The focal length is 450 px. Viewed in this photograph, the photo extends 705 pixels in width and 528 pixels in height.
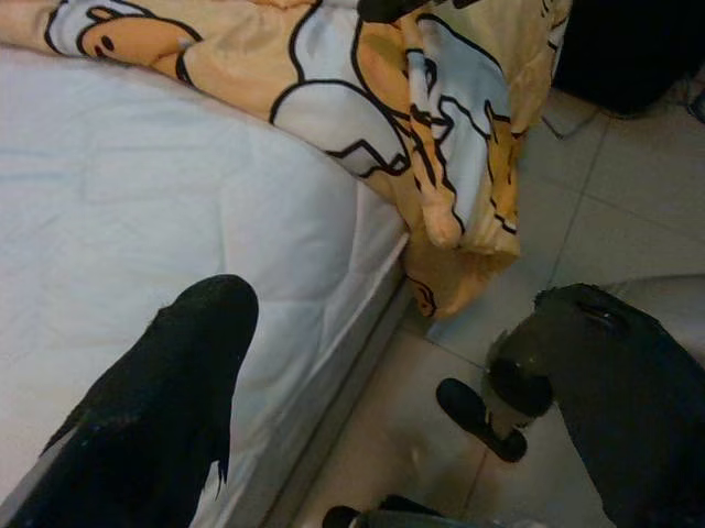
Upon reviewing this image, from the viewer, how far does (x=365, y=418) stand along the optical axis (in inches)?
32.94

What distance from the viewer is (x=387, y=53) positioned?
37.9cm

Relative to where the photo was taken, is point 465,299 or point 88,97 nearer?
point 88,97

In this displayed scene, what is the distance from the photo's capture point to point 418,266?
0.515m

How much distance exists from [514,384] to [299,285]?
33.0 centimetres

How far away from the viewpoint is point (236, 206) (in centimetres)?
33.1

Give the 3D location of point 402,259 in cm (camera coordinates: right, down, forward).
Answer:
(4.9, -1.0, 49.4)

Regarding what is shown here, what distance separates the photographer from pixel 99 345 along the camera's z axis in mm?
277

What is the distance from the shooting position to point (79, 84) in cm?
36.8

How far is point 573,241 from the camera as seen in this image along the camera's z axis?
41.14 inches

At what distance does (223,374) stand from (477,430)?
2.701ft

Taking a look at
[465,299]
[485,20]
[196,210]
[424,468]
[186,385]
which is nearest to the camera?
[186,385]

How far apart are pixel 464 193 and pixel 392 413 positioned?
56.2 centimetres

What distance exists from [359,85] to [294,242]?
14.1cm

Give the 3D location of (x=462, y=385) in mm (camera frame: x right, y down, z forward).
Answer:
(196, 222, 851)

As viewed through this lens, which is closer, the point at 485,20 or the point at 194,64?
the point at 194,64

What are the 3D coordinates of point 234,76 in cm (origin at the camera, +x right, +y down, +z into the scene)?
(-9.9, -15.3, 35.5)

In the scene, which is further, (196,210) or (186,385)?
(196,210)

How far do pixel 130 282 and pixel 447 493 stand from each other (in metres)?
0.703

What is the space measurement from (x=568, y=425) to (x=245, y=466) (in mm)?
296

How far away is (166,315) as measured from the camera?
0.079 m

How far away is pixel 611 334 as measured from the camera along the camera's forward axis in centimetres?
7.6

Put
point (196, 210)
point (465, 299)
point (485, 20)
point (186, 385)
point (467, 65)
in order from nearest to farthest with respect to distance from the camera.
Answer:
point (186, 385)
point (196, 210)
point (467, 65)
point (485, 20)
point (465, 299)
